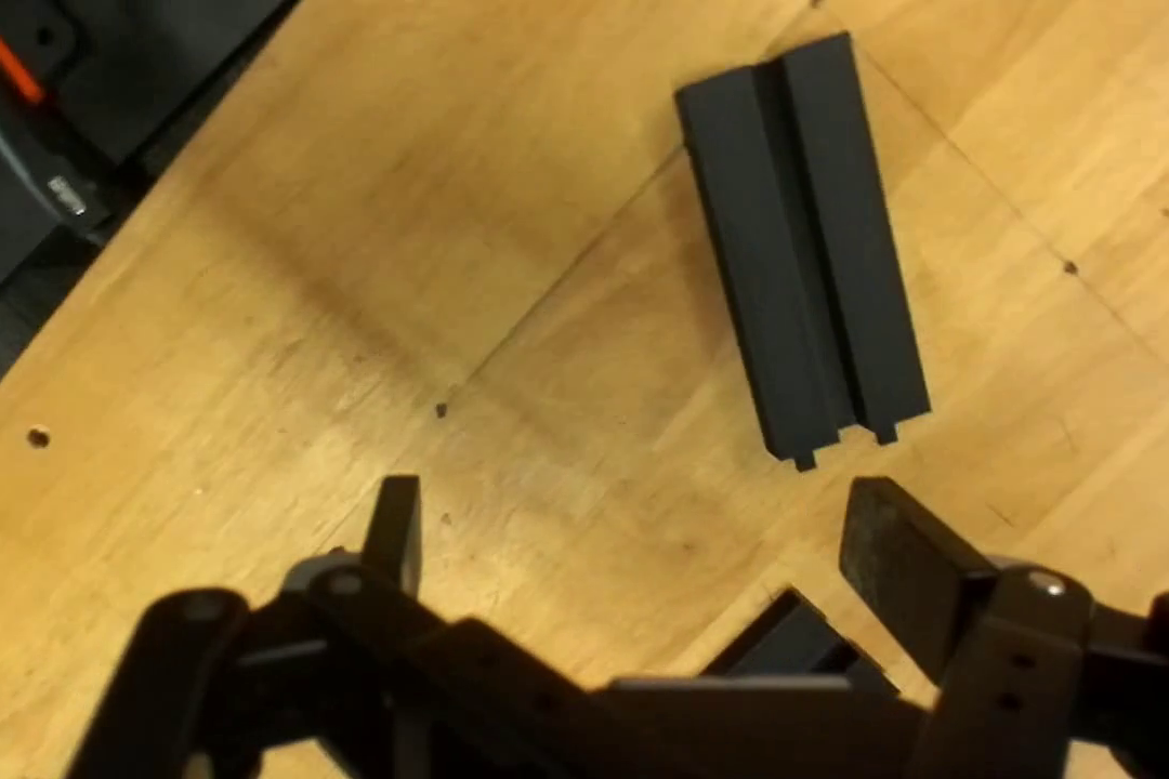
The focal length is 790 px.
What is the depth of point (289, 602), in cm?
11.6
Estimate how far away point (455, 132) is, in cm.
30.5
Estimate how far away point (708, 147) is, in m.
0.297
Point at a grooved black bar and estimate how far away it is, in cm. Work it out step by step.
Pixel: (778, 139)
Endpoints: (761, 63), (843, 425)
Apparent size = sqrt((843 - 761)^2 + (425 - 63)^2) = 371 px
Physical size ≈ 14.6 cm
Distance from the camera = focal length * physical size / apparent size = 790 * 14.6 / 371 = 31.1 cm
